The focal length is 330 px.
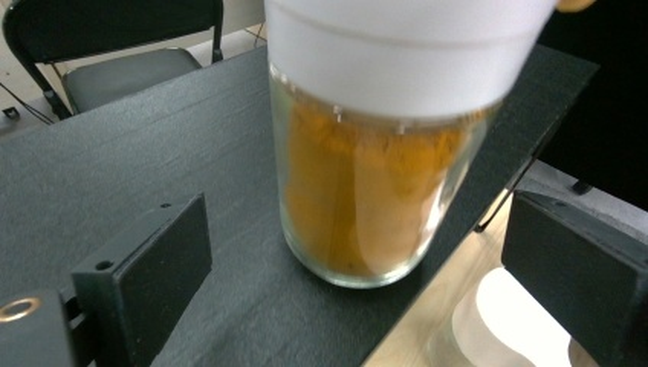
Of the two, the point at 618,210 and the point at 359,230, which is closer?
the point at 359,230

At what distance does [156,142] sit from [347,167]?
0.132m

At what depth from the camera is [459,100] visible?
7.5 centimetres

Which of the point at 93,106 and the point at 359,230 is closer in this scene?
the point at 359,230

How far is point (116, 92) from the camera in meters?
0.922

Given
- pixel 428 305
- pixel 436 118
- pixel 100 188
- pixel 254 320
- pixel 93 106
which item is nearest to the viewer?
pixel 436 118

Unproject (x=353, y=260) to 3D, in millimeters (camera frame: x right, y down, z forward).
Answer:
(10, 26, 111)

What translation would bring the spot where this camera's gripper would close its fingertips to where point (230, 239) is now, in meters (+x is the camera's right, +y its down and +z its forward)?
(-0.048, 0.015, 0.023)

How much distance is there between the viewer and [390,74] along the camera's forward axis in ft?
0.229

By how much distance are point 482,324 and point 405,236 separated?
0.130 metres

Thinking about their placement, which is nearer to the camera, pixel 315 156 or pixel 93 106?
pixel 315 156

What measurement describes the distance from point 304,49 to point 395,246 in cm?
6.6

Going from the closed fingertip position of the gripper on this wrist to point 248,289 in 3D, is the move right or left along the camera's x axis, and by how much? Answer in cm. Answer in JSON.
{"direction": "left", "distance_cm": 3.8}

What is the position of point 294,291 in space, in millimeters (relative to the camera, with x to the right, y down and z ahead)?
(-11, 40, 123)

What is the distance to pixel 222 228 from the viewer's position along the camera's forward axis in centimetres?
14.0

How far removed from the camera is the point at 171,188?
0.154 meters

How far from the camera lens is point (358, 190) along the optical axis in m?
0.089

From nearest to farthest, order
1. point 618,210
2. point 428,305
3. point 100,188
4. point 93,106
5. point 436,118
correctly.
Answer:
1. point 436,118
2. point 100,188
3. point 428,305
4. point 93,106
5. point 618,210

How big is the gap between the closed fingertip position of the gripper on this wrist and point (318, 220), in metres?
0.016

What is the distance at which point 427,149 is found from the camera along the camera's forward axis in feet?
0.268

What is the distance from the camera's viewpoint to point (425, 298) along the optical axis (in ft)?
1.059

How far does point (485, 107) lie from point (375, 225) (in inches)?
1.69

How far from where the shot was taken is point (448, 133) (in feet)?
0.264

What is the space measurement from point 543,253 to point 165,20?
0.915 meters

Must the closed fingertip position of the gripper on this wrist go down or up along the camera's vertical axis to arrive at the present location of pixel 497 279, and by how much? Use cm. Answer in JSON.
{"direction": "down", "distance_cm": 5.4}

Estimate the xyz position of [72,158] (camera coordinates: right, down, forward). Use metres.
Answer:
(-0.126, -0.013, 0.165)

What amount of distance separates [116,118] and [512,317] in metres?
0.259
